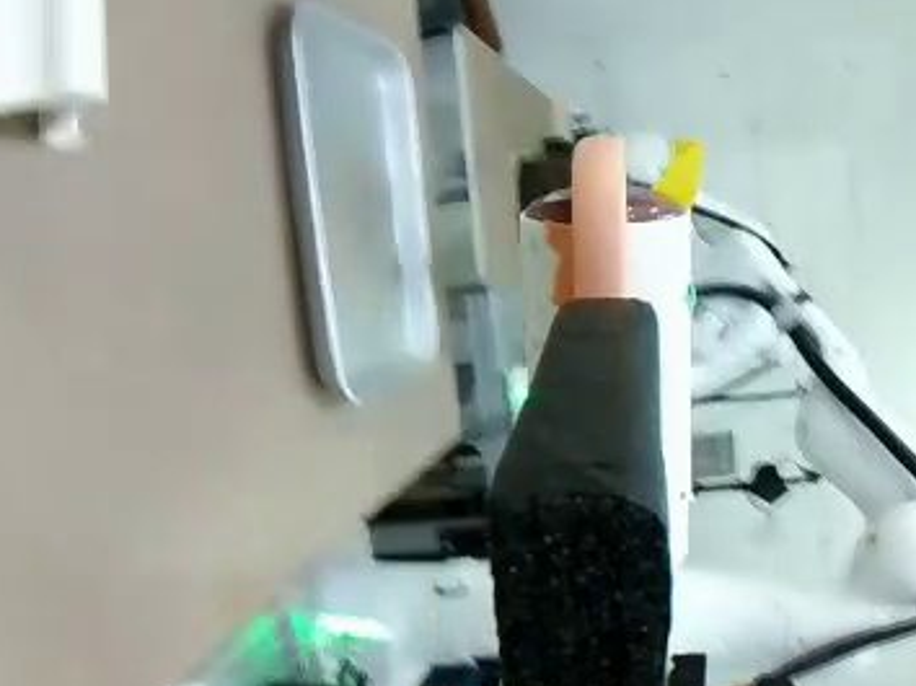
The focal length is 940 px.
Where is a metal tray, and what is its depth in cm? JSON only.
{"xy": [348, 78], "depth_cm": 87.9}
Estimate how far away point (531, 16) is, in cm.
377.3
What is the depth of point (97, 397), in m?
0.491
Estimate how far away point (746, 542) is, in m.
3.915
